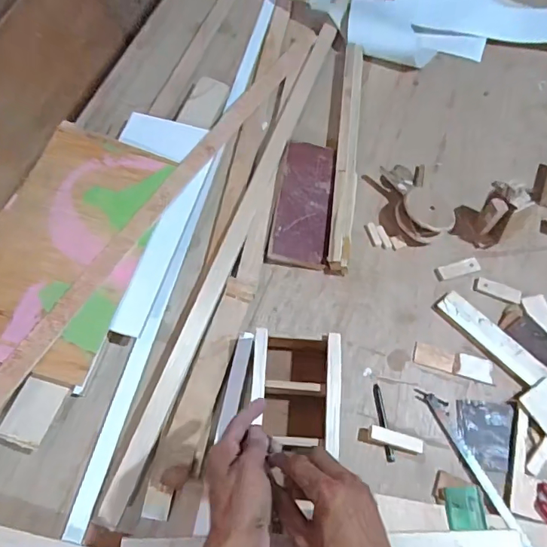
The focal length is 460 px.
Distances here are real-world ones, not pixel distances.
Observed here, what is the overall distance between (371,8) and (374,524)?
92.4 cm

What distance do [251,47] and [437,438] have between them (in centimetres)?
78.3

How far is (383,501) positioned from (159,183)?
0.54 m

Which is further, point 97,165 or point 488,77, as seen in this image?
point 488,77

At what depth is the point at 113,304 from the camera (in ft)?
2.10

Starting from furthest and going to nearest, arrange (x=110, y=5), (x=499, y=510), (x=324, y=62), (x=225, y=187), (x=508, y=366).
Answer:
1. (x=110, y=5)
2. (x=324, y=62)
3. (x=225, y=187)
4. (x=508, y=366)
5. (x=499, y=510)

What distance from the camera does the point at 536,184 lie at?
0.82 meters

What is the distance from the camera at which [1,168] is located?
3.926ft

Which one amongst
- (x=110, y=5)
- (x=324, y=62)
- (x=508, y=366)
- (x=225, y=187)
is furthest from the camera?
(x=110, y=5)

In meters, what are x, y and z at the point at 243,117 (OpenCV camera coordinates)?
(-0.053, -0.279, 0.828)

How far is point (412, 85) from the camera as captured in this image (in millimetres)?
900

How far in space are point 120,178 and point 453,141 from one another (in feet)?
1.93

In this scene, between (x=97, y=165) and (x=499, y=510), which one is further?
(x=97, y=165)

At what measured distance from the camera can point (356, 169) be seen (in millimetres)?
797

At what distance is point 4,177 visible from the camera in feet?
3.97

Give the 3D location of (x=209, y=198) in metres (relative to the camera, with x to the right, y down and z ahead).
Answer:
(-0.106, -0.123, 0.759)

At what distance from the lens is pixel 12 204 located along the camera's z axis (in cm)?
68.9

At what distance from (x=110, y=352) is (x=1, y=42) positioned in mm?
936

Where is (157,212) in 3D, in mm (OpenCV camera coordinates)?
(-175, -92, 694)

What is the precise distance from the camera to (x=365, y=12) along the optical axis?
922 mm

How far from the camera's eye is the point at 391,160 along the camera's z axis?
81.4 cm

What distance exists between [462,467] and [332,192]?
1.452ft

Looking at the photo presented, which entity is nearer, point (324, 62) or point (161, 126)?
point (161, 126)
